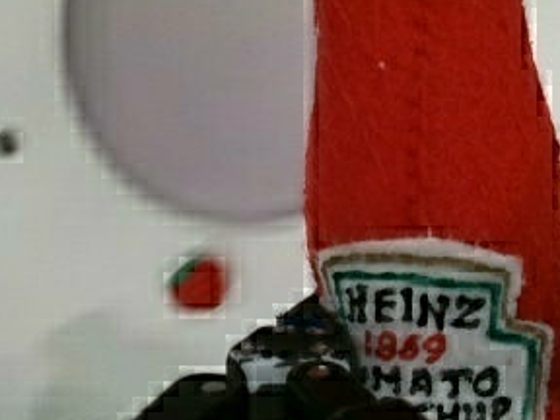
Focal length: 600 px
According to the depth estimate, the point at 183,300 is 17.3 inches from the camera.
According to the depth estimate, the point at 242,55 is 17.5 inches from the camera.
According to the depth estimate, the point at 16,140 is 18.0 inches from the camera.
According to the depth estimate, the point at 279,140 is 17.5 inches from the camera.
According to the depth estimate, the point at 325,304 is 5.4 inches from the camera.
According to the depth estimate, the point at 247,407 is 4.2 inches from the camera.
